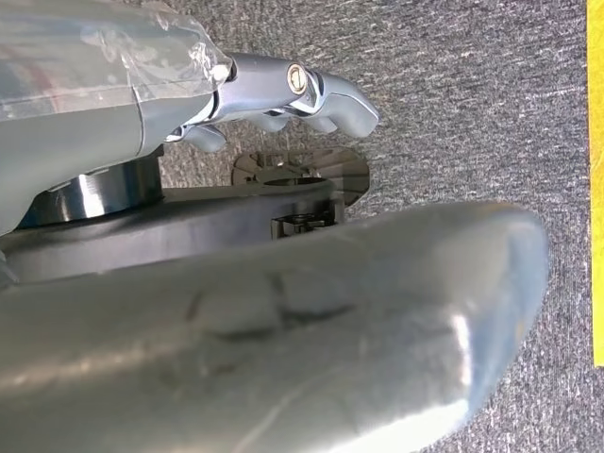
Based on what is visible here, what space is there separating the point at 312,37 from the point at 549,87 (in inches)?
9.60

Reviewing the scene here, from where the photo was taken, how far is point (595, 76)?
0.404m

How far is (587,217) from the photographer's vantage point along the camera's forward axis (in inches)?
17.21

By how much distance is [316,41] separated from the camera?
457mm

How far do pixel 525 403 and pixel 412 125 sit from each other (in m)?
0.357

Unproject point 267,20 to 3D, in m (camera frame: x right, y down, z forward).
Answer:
(-0.040, -0.235, 0.464)

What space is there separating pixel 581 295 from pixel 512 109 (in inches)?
8.36

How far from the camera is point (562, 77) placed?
411 mm

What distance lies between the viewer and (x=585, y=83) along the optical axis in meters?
0.407

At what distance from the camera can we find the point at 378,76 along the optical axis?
451mm

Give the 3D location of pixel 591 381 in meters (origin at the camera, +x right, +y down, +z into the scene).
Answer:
(0.322, 0.174, 0.479)

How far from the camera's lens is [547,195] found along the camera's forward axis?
1.447ft

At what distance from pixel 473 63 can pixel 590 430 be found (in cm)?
43.6

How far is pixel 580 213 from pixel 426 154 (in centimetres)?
16.4

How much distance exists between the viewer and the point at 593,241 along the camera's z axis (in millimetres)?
441

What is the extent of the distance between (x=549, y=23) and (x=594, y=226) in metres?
0.205

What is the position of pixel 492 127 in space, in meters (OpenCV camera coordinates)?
(0.195, -0.102, 0.437)

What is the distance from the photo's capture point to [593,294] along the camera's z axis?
455 mm
